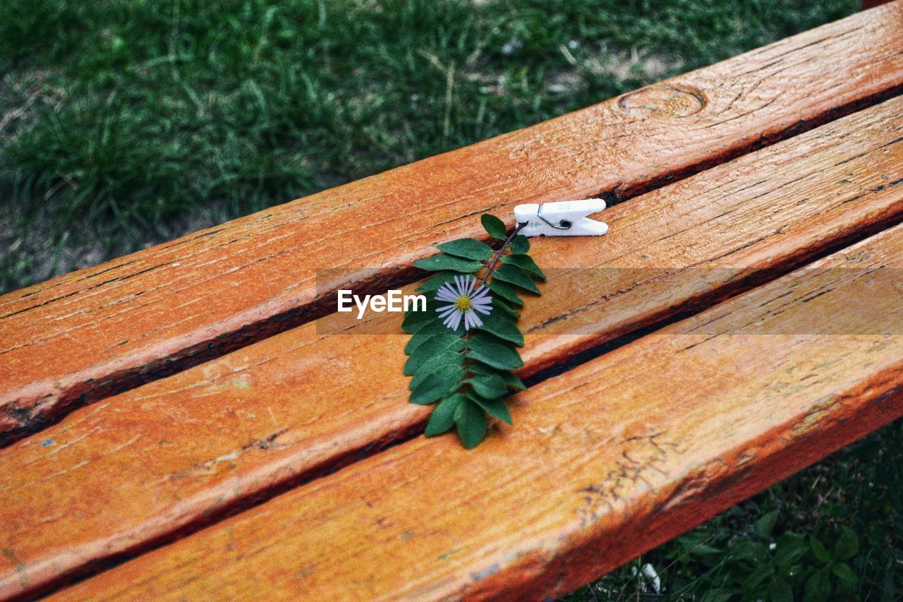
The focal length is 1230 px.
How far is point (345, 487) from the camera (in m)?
0.710
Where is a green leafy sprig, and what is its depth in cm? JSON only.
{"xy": [473, 350], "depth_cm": 76.5}
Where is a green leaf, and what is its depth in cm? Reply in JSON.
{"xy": [448, 264], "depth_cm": 81.8}
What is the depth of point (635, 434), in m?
0.722
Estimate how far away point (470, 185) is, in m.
0.901
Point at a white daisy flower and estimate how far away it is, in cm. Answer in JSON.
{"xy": [463, 302], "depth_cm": 78.9}
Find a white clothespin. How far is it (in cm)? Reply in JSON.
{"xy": [561, 218], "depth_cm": 84.0}
